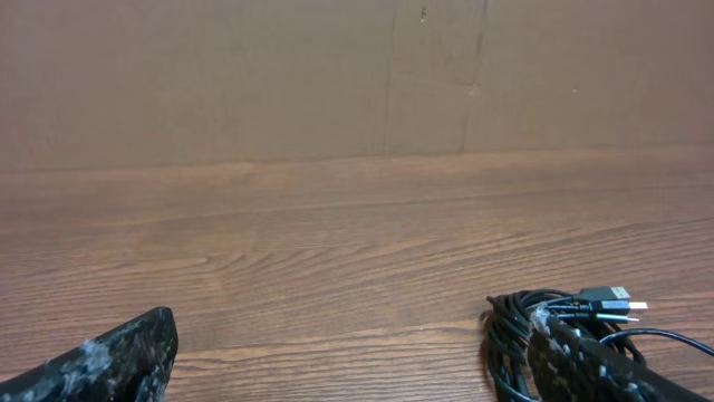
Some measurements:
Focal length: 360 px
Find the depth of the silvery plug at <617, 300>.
30.3 centimetres
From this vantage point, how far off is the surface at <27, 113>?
52.8 centimetres
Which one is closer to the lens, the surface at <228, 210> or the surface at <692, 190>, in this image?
the surface at <228, 210>
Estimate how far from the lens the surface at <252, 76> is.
55.2 centimetres
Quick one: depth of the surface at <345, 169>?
59.3 centimetres
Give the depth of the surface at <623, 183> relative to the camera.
56.5 centimetres
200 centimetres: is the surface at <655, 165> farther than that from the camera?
no
